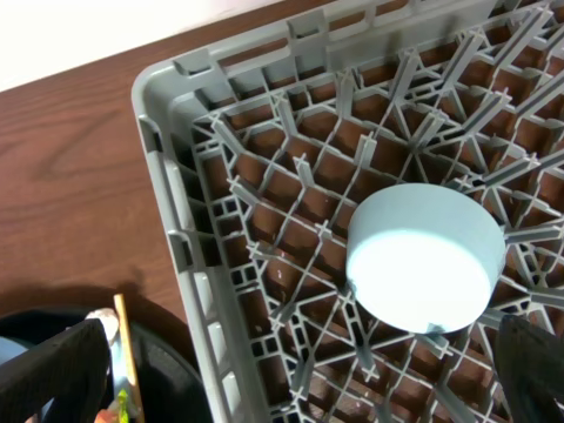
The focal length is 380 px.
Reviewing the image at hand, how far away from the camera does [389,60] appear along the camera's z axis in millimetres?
371

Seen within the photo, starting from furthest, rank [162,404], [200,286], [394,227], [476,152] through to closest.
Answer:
[162,404] > [476,152] > [200,286] > [394,227]

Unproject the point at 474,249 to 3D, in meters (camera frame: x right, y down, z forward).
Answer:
(0.122, 0.024, 0.235)

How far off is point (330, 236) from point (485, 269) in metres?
0.140

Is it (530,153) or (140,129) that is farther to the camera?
(530,153)

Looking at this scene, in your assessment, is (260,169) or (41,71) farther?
(41,71)

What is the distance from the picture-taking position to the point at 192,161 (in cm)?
38.2

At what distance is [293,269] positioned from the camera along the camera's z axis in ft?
1.194

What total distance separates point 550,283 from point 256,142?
301 mm

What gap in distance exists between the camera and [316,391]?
1.139 feet

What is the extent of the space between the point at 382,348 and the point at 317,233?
0.119 meters

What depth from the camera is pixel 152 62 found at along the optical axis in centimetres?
41.8

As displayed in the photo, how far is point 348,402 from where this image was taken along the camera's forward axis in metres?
0.341

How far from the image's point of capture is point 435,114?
326 mm

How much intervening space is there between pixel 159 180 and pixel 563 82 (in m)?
0.324

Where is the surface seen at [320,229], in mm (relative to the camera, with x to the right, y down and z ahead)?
(36, 17, 349)

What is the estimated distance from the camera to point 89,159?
1.357 feet
